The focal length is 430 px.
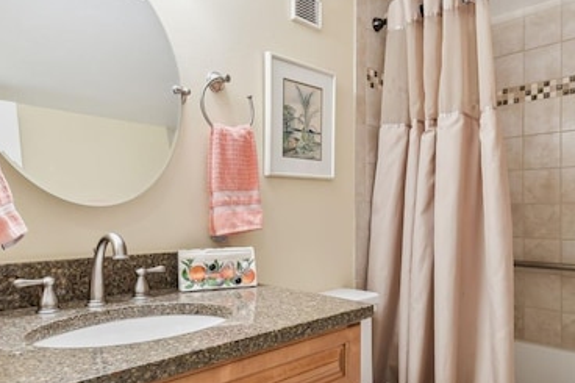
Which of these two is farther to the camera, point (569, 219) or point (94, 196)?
point (569, 219)

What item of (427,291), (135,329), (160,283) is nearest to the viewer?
(135,329)

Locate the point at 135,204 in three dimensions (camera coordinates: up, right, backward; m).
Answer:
(-0.04, -0.42, -1.26)

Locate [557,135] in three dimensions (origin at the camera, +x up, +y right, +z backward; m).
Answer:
(0.28, 1.35, -2.05)

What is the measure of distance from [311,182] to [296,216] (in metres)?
0.16

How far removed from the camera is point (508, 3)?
2176 millimetres

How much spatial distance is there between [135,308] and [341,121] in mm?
1160

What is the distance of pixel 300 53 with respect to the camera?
5.61 ft

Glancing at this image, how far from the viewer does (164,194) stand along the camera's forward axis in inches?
51.7

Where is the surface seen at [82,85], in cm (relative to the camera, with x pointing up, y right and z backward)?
(27, -53, -120)

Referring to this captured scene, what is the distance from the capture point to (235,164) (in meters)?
1.41

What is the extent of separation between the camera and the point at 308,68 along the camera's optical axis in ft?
5.61

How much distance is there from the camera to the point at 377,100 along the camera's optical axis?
2.01m

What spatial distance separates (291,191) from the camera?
5.38ft

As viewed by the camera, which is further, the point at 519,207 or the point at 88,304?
the point at 519,207

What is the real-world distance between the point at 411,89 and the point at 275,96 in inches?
24.0

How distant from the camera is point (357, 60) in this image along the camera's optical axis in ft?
6.32

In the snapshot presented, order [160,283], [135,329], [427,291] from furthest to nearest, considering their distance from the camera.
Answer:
[427,291] > [160,283] > [135,329]

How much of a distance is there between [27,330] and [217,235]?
588 mm

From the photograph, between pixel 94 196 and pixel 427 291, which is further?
pixel 427 291

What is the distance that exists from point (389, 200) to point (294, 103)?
583mm

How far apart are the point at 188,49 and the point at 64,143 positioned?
474mm

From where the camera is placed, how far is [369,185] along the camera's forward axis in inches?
76.8
